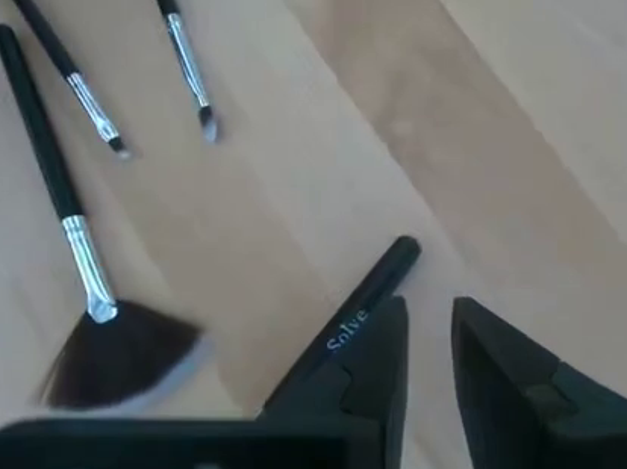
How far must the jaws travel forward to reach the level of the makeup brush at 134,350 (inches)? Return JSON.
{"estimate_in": 2}
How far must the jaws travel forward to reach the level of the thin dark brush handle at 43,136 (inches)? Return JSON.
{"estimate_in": 3}
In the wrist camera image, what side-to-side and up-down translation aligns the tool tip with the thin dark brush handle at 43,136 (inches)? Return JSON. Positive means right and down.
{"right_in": -6, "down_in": -1}
